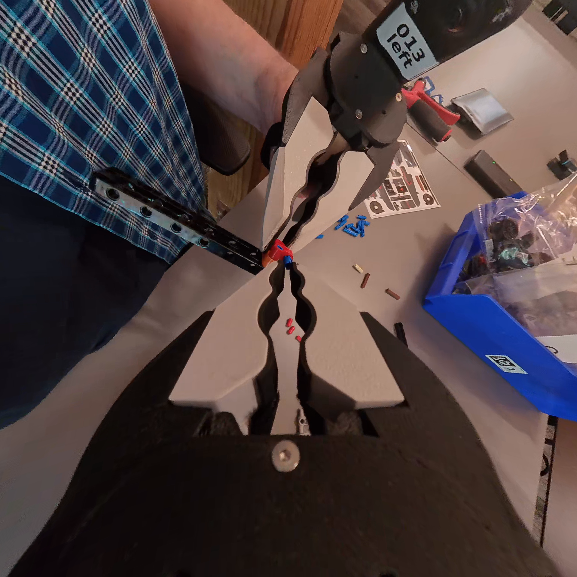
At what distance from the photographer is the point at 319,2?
1.337 ft

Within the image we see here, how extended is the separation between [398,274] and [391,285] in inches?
1.05

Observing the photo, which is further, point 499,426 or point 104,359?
point 499,426

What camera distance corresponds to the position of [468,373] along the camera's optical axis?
1.192ft

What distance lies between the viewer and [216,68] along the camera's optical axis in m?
0.225

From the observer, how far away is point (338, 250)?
35.5cm

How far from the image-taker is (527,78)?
2.427ft

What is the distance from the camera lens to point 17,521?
192mm

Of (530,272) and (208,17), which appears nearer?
(208,17)

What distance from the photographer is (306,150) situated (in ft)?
0.510

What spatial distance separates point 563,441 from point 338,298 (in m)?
0.549

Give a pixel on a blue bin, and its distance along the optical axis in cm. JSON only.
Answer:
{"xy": [499, 331], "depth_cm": 30.3}

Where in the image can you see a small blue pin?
(287, 261)

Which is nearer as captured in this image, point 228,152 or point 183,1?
point 183,1

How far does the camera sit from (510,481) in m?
0.334

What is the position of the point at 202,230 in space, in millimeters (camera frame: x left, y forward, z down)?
(51, 144, -34)

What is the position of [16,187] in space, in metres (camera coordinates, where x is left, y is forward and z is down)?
(0.143, 0.128, -0.053)

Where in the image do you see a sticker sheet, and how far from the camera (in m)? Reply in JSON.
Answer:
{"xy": [402, 187], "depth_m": 0.433}

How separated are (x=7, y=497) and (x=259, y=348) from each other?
0.286m

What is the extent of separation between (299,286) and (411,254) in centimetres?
34.4
